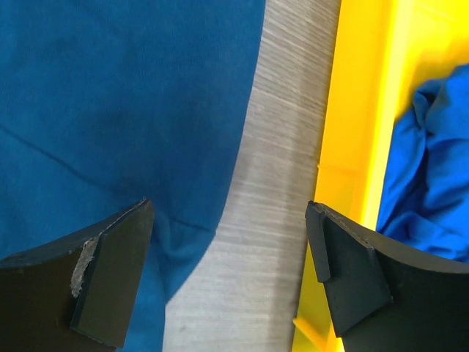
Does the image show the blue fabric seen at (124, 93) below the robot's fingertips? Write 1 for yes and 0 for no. 0.
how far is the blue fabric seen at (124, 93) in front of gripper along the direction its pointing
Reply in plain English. For the fingertips to be even with the blue fabric seen at (124, 93), the arm must advance 5.5cm.
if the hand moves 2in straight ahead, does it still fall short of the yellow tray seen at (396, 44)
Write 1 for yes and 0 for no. 1
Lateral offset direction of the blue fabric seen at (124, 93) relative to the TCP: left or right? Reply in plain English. To line up with the blue fabric seen at (124, 93), the gripper must shift left.
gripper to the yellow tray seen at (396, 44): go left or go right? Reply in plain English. Relative to the end effector, the yellow tray seen at (396, 44) falls on the right.
